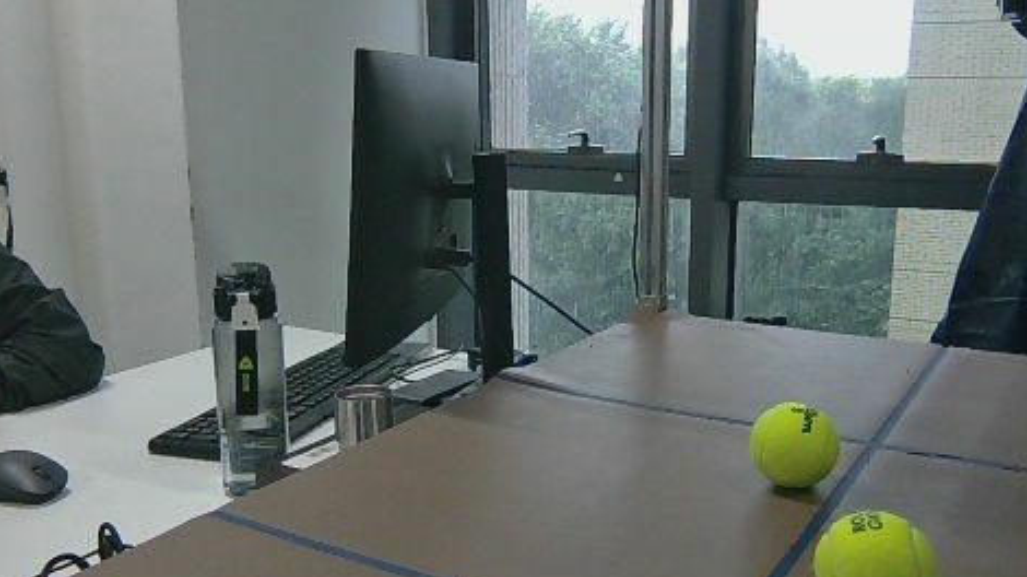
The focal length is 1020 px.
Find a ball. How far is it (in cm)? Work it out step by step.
Location: (872, 562)
Edge pixels: (813, 569), (936, 569)
Size in the image = 936 − 813 = 123 px
True size ≈ 6.8 cm
Depth = focal length × true size ÷ size in the image = 1020 × 6.8 ÷ 123 = 56.4 cm
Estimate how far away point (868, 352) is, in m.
1.21
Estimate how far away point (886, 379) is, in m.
1.10
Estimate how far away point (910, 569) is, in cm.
57.3
